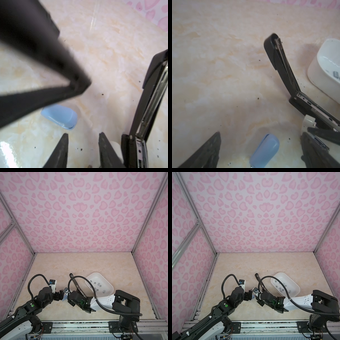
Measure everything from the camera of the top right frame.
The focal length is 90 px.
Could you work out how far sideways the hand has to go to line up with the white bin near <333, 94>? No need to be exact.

The lateral offset of the white bin near <333, 94> from the gripper fingertips is 20 centimetres right.

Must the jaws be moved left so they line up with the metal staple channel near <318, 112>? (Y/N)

N

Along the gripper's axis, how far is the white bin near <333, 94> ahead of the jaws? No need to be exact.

Projected onto the approach axis, the distance from the fingertips to the white bin near <333, 94> comes to 15 centimetres.

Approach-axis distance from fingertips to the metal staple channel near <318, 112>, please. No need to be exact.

Measured along the approach axis, the fingertips are short of the metal staple channel near <318, 112> by 10 centimetres.

